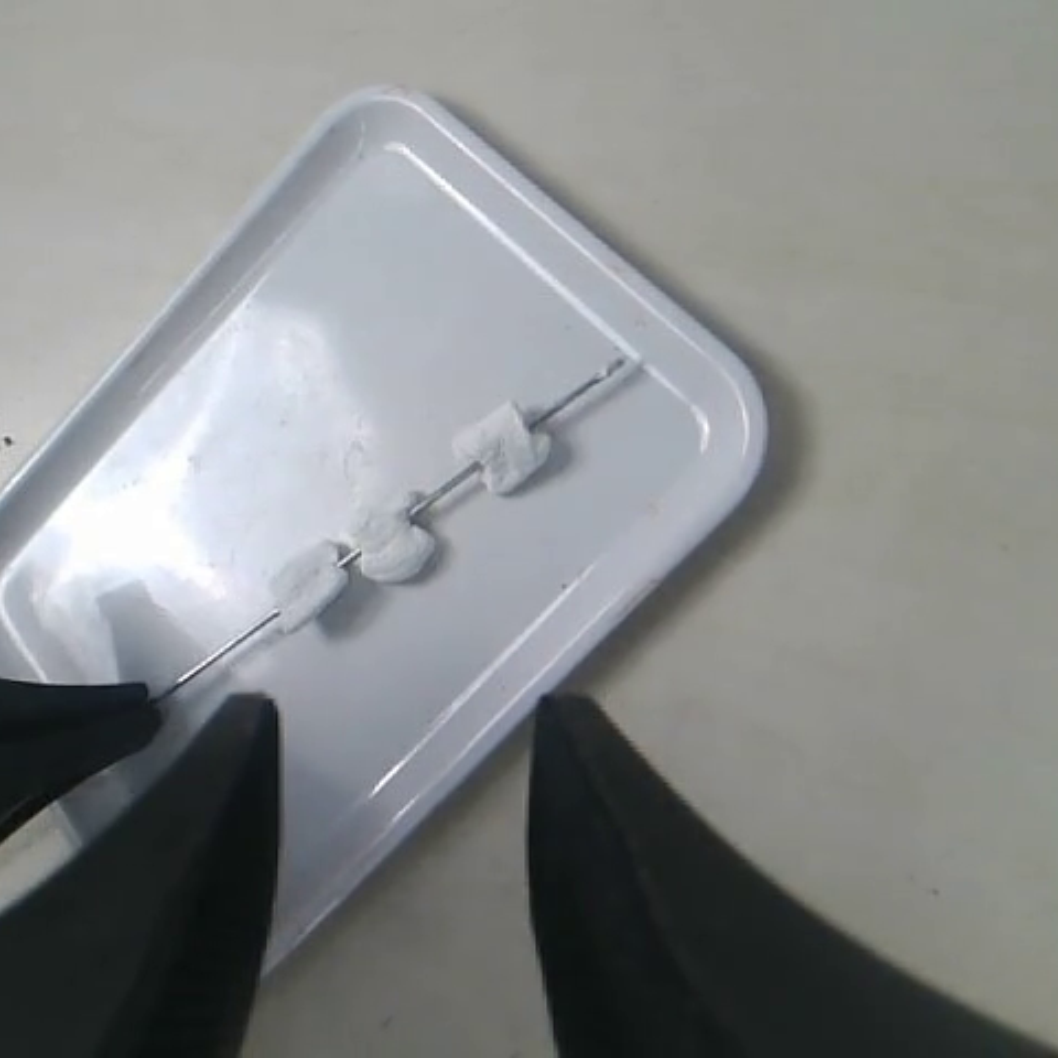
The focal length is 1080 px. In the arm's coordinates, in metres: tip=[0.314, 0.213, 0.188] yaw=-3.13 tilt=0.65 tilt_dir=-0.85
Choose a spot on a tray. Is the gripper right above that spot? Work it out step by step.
Tray: pixel (400, 287)
Going straight down, the gripper lands at: (717, 681)
Gap right in the image ≈ -0.100 m
Gap up in the image ≈ 0.123 m
Image right, in the arm's axes = (cos(yaw), sin(yaw)) = (cos(-3.13), sin(-3.13)) = (-1.000, -0.012)
Image up, in the arm's axes = (-sin(yaw), cos(yaw)) = (0.012, -1.000)
Move = gap right × image right + gap up × image up = -0.100 × (-1.000, -0.012) + 0.123 × (0.012, -1.000) = (0.101, -0.122) m
Goal = tip + move = (0.314, 0.213) + (0.101, -0.122) = (0.415, 0.091) m
Length of the move = √(0.101² + (-0.122)²) = 0.158 m
Lined up (within 0.02 m)? 0.158 ≥ 0.02, so no
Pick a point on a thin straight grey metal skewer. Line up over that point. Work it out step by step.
Thin straight grey metal skewer: pixel (616, 364)
Going straight down, the gripper lands at: (717, 681)
Gap right in the image ≈ -0.028 m
Gap up in the image ≈ 0.090 m
Image right, in the arm's axes = (cos(yaw), sin(yaw)) = (cos(-3.13), sin(-3.13)) = (-1.000, -0.012)
Image up, in the arm's axes = (-sin(yaw), cos(yaw)) = (0.012, -1.000)
Move = gap right × image right + gap up × image up = -0.028 × (-1.000, -0.012) + 0.090 × (0.012, -1.000) = (0.029, -0.090) m
Goal = tip + move = (0.314, 0.213) + (0.029, -0.090) = (0.343, 0.123) m
Length of the move = √(0.029² + (-0.090)²) = 0.095 m
Lined up before the move (within 0.02 m)? 0.095 ≥ 0.02, so no
